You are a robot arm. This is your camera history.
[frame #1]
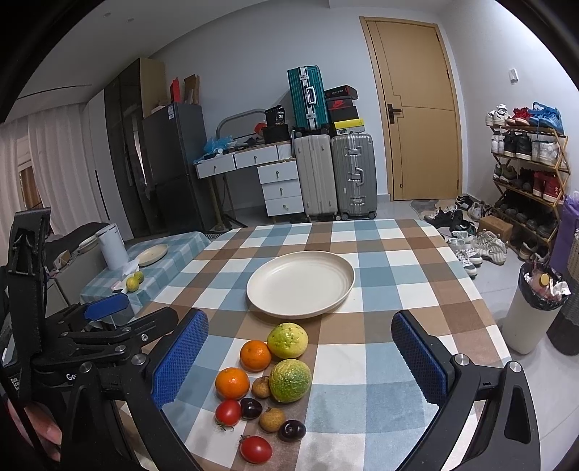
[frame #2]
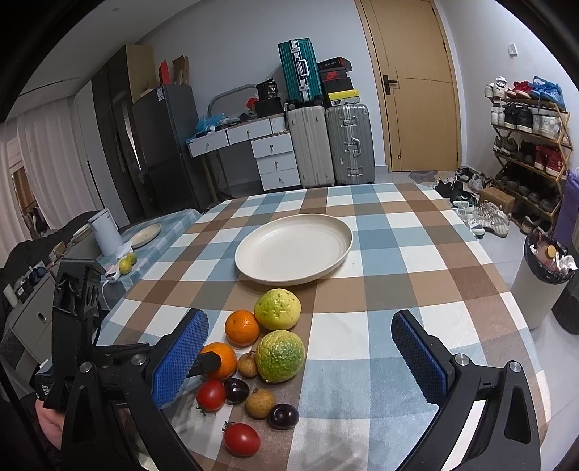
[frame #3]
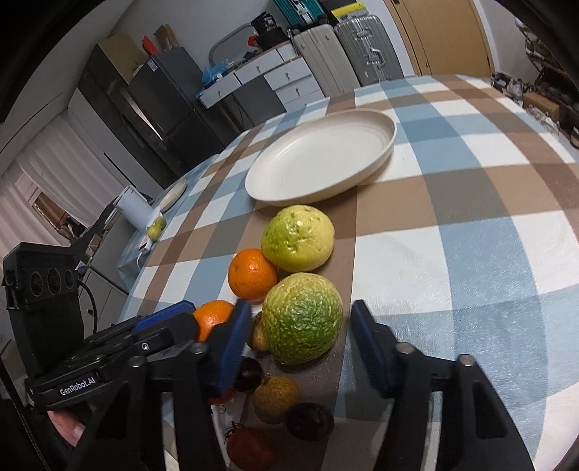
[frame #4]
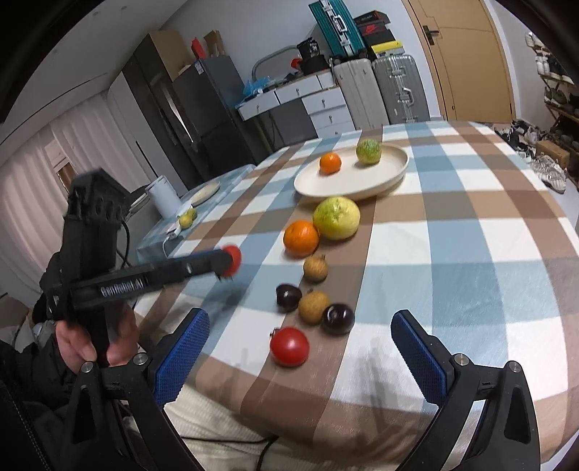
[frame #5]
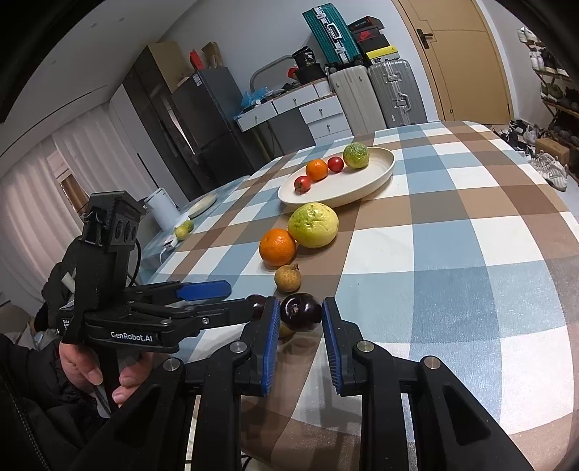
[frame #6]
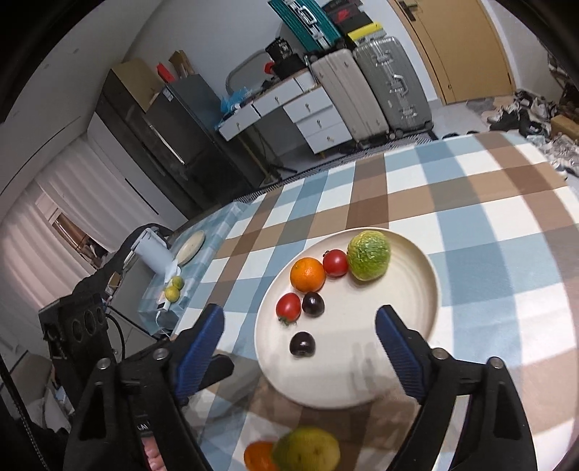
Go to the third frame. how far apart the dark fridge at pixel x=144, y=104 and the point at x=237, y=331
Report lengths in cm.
258.8 cm.
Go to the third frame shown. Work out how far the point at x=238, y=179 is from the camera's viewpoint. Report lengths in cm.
36.3 cm.
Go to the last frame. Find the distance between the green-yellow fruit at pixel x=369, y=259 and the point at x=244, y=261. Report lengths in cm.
26.7 cm.
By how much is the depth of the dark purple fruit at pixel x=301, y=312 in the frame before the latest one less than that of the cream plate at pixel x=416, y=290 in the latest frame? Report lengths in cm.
7.0 cm.
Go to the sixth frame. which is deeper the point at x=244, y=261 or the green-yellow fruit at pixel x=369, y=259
The point at x=244, y=261.
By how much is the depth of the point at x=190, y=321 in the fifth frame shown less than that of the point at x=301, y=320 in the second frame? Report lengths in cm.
13.1 cm.
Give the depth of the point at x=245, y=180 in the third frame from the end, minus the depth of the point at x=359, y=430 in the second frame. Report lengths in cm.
45.9 cm.
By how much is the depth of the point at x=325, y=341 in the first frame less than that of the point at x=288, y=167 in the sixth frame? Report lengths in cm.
175.0 cm.
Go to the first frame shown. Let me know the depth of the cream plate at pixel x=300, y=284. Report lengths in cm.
41.9 cm.
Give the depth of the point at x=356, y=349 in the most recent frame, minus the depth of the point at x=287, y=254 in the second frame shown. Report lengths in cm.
-19.1 cm.
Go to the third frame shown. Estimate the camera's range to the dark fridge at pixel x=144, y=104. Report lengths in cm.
148.1 cm.
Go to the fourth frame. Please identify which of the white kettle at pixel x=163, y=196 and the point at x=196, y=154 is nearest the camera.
The white kettle at pixel x=163, y=196.
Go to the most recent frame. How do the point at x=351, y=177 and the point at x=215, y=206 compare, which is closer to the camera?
The point at x=351, y=177.
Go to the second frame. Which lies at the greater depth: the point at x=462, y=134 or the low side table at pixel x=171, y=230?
The point at x=462, y=134.
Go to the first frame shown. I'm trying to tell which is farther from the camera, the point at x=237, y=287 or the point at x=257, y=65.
The point at x=257, y=65.
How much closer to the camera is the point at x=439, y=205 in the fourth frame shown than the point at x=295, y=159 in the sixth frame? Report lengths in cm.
181.2 cm.
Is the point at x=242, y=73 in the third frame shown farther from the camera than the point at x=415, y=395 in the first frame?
Yes.
